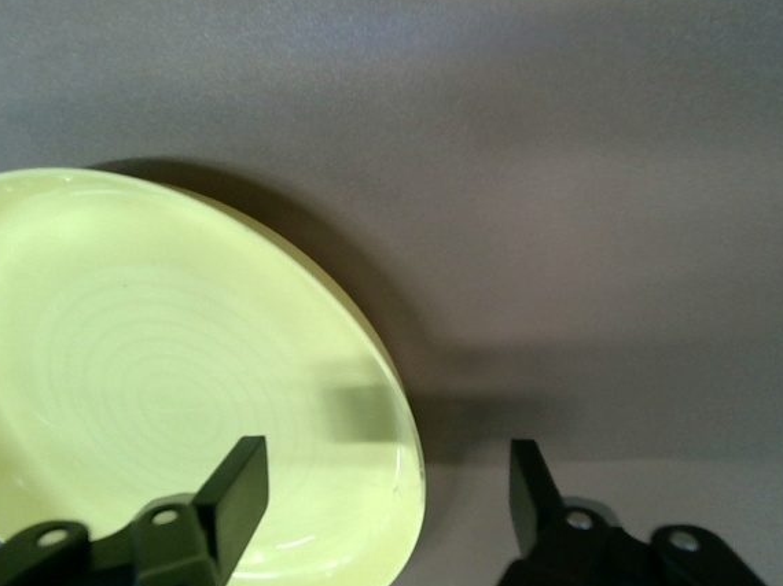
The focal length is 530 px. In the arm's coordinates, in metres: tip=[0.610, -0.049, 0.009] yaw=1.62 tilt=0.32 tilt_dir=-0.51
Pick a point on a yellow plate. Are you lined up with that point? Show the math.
Yellow plate: pixel (160, 328)
Spot straight below the gripper: (396, 451)
Gap right in the picture ≈ -0.077 m
Gap up in the picture ≈ 0.036 m
Picture right, in the arm's axes = (cos(yaw), sin(yaw)) = (cos(1.62), sin(1.62)) = (-0.049, 0.999)
Picture up, in the arm's axes = (-sin(yaw), cos(yaw)) = (-0.999, -0.049)
Move = gap right * picture right + gap up * picture up = -0.077 * (-0.049, 0.999) + 0.036 * (-0.999, -0.049) = (-0.032, -0.079) m
New position = tip + move = (0.610, -0.049) + (-0.032, -0.079) = (0.578, -0.128) m
Distance to move = sqrt((-0.032)^2 + (-0.079)^2) = 0.085 m
Lined up (within 0.02 m)? 0.085 >= 0.02, so no
